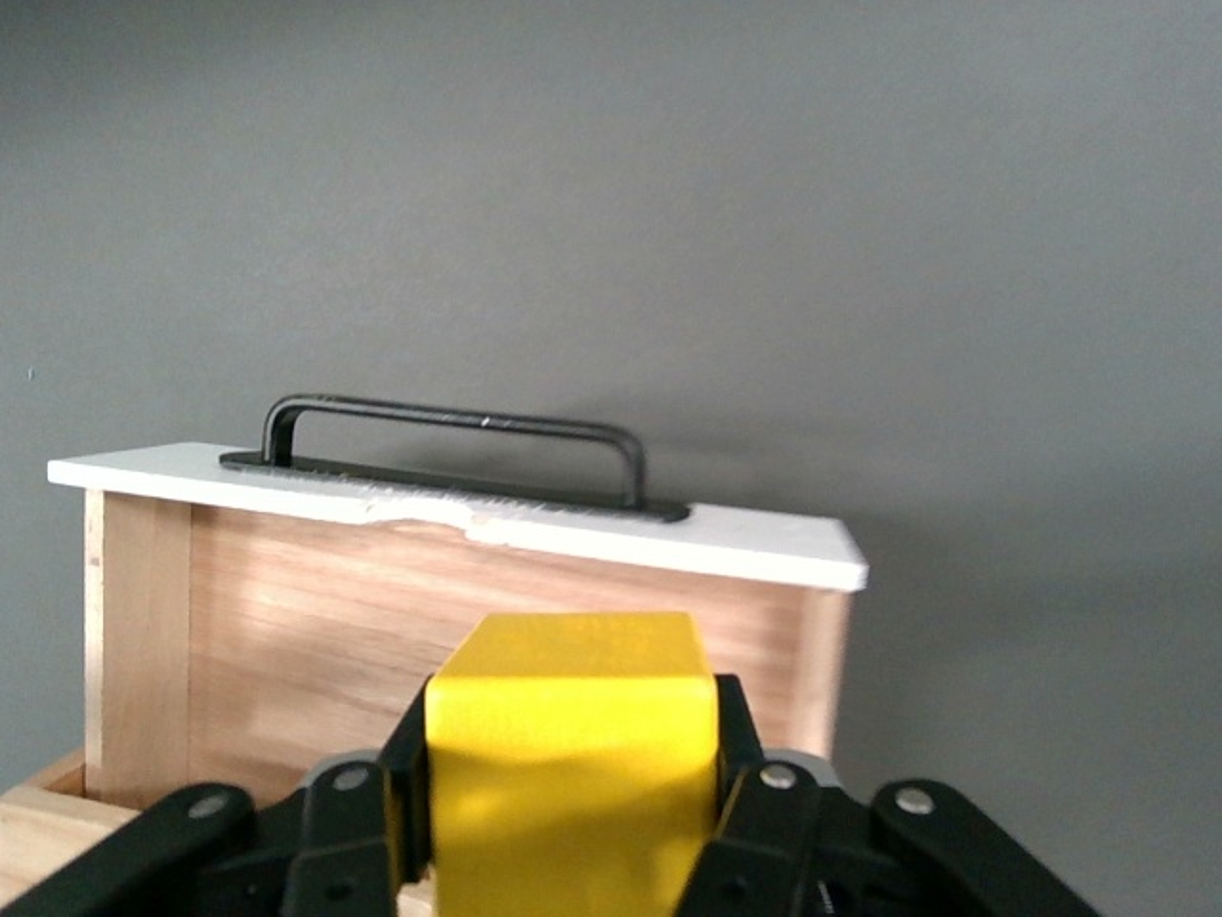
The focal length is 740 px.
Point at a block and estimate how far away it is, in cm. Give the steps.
Pixel: (569, 725)
Edges: (430, 765), (715, 765)
Span in the image = 715 - 430 = 285 px
True span ~ 4.7 cm
Depth = focal length * true span / span in the image = 740 * 4.7 / 285 = 12.2 cm
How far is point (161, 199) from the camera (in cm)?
46.0
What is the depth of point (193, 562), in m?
0.356
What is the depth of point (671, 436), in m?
0.435
